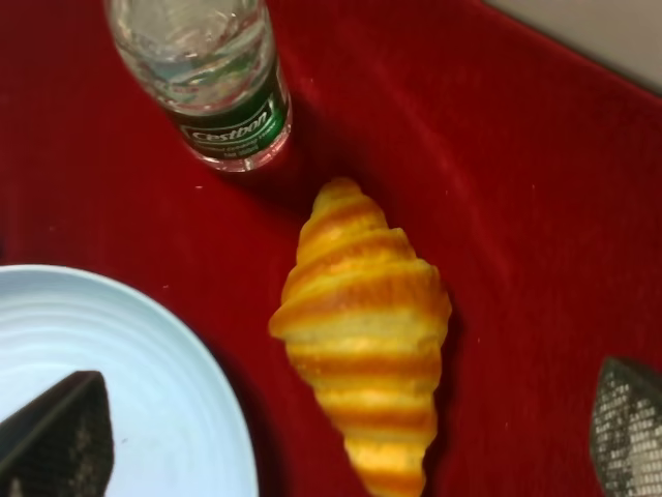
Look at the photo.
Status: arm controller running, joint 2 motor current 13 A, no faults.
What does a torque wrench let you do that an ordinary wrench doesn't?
It lets you tighten a bolt to a chosen torque.
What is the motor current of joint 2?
13 A
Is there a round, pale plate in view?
Yes, part of a round, pale plate is in view.
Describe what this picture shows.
A golden-brown croissant lies on a dark red surface between a clear bottle with a green label and a pale plate, with parts of a gripper at the edges.
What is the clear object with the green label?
It is a plastic water bottle.
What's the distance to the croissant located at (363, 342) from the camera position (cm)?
Estimated at 27.0 centimeters.
